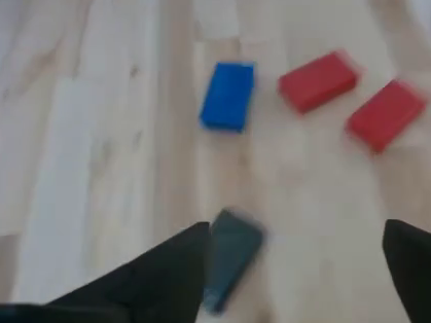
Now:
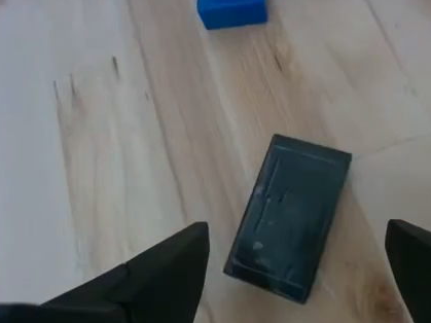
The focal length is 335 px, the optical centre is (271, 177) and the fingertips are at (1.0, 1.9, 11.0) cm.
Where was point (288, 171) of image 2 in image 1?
[223, 233]
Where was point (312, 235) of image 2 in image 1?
[229, 276]
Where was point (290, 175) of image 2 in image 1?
[223, 236]
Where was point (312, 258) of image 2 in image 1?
[226, 290]
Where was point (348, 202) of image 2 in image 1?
[257, 263]
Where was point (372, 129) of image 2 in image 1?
[286, 218]
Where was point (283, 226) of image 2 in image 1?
[218, 264]
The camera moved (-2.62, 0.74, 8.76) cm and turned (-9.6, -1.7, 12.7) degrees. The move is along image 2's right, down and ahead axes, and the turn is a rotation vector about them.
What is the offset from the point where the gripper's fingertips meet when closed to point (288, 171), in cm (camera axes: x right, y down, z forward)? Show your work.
Match in image 1: (223, 233)
Lens distortion: small
Without the rotation = (223, 233) rotated by (9.6, 1.7, -12.7) degrees = (241, 185)
Disparity in x = 241 - 288 = -47 px
Pixels from centre = 241 - 271 = -30 px
Depth = (focal length * move right - pixels from centre * move ahead) / disparity = (335 * (-2.62) - (-30) * 8.76) / (-47) = (-877.7 - (-262.8)) / (-47) = -614.9 / (-47) = 13.1 cm
Right of the camera = (x - centre x) * depth / focal length = (288 - 271) * 13.1 / 335 = 0.7 cm
Down from the camera = (y - centre y) * depth / focal length = (171 - 177) * 13.1 / 335 = -0.2 cm
From the fingertips = (right, down, depth) - fingertips = (0.7, -0.2, 13.1) - (1.0, 1.9, 11.0) = (-0.3, -2.1, 2.1) cm
Is that point where the fingertips would close? no
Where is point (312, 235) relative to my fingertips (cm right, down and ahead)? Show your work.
Match in image 1: (229, 276)
Lens distortion: small
Without the rotation = (229, 276) rotated by (9.6, 1.7, -12.7) degrees = (256, 223)
Disparity in x = 256 - 312 = -56 px
Pixels from centre = 256 - 271 = -15 px
Depth = (focal length * move right - pixels from centre * move ahead) / disparity = (335 * (-2.62) - (-15) * 8.76) / (-56) = (-877.7 - (-131.4)) / (-56) = -746.3 / (-56) = 13.3 cm
Right of the camera = (x - centre x) * depth / focal length = (312 - 271) * 13.3 / 335 = 1.6 cm
Down from the camera = (y - centre y) * depth / focal length = (235 - 177) * 13.3 / 335 = 2.3 cm
From the fingertips = (right, down, depth) - fingertips = (1.6, 2.3, 13.3) - (1.0, 1.9, 11.0) = (0.6, 0.4, 2.3) cm
Is that point where the fingertips would close? no
